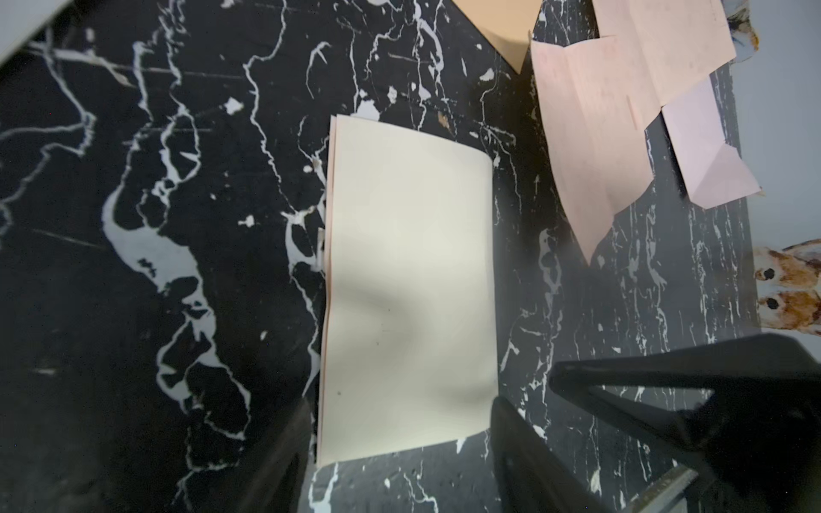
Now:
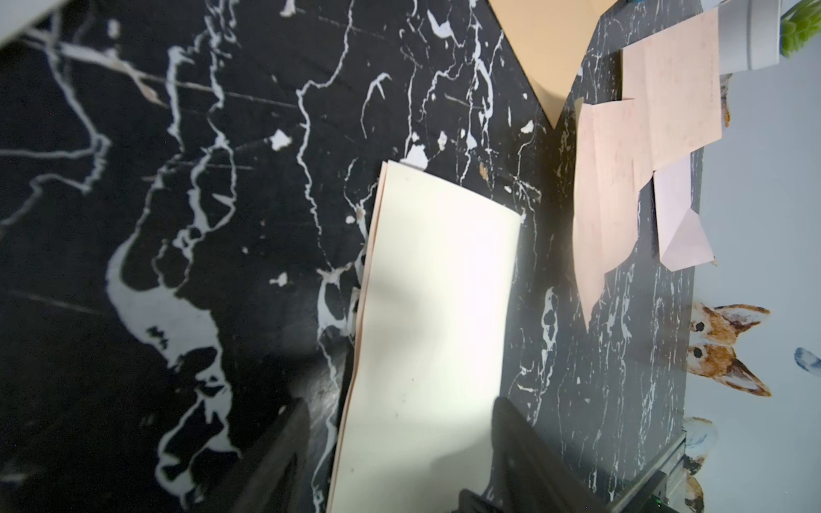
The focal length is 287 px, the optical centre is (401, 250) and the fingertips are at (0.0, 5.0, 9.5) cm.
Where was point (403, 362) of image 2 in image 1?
[376, 298]
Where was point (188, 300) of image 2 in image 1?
[169, 238]
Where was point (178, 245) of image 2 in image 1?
[156, 194]
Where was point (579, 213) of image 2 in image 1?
[555, 147]
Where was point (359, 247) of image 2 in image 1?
[319, 192]
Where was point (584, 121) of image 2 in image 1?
[552, 60]
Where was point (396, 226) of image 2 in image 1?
[353, 172]
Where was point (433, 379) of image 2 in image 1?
[414, 315]
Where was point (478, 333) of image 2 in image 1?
[461, 273]
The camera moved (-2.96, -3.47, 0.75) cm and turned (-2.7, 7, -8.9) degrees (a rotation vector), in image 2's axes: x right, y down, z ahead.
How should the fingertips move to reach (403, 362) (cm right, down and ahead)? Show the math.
In image 1: (376, 298)
Lens distortion: small
With the camera's turn undone = (376, 298) rotated by (2.7, -7, 8.9) degrees = (334, 278)
Parallax in y = 278 - 362 = -84 px
Pixels from centre = 278 - 250 = 28 px
Depth = (focal length * move down - pixels from centre * move ahead) / parallax = (287 * (-3.47) - 28 * 0.75) / (-84) = (-995.89 - 21) / (-84) = -1016.89 / (-84) = 12.1 cm
Right of the camera: about 0.1 cm
Down from the camera: about 4.4 cm
From the fingertips = (right, down, depth) - fingertips = (0.1, 4.4, 12.1) - (0.0, 5.0, 9.5) = (0.1, -0.6, 2.6) cm
Would closing now pinch that exact spot? no
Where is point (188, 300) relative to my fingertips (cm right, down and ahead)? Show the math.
In image 1: (169, 238)
Lens distortion: small
With the camera's turn undone = (169, 238) rotated by (2.7, -7, 8.9) degrees = (109, 179)
Parallax in y = 179 - 300 = -121 px
Pixels from centre = 179 - 250 = -71 px
Depth = (focal length * move down - pixels from centre * move ahead) / parallax = (287 * (-3.47) - (-71) * 0.75) / (-121) = (-995.89 - (-53.25)) / (-121) = -942.64 / (-121) = 7.8 cm
Right of the camera = (x - centre x) * depth / focal length = (188 - 401) * 7.8 / 287 = -5.8 cm
Down from the camera = (y - centre y) * depth / focal length = (300 - 250) * 7.8 / 287 = 1.4 cm
From the fingertips = (right, down, depth) - fingertips = (-5.8, 1.4, 7.8) - (0.0, 5.0, 9.5) = (-5.8, -3.6, -1.7) cm
Would closing now pinch that exact spot? no
